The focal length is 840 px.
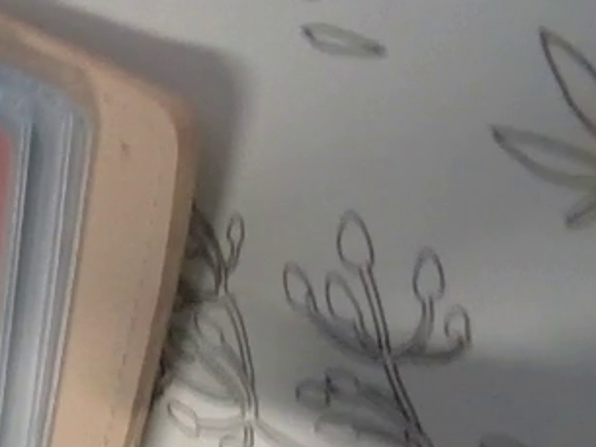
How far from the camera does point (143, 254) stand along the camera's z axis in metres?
0.105

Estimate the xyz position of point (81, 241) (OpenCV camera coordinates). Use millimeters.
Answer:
(-29, 2, 109)

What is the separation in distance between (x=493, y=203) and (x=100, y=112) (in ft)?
0.155

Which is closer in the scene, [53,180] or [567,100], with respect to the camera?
[567,100]

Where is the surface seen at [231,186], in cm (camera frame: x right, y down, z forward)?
(-0.8, -0.4, 10.2)

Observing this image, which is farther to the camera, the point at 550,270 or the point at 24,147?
the point at 24,147

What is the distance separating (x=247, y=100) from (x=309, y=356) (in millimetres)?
31

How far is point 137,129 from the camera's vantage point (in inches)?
3.98

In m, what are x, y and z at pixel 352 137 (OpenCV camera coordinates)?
(0.005, -0.009, 0.093)

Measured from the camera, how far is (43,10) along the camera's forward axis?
0.362ft

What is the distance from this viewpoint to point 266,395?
10.6cm

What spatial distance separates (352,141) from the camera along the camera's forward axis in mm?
93

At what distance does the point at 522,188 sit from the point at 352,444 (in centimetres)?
3.6

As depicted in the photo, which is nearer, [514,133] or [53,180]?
[514,133]

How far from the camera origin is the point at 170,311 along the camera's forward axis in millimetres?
111

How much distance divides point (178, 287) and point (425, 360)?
3.3cm

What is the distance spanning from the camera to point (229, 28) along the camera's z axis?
0.318ft

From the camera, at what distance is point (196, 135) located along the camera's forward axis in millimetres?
102

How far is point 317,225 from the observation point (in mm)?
97

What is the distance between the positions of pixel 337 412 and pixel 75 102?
0.163 feet
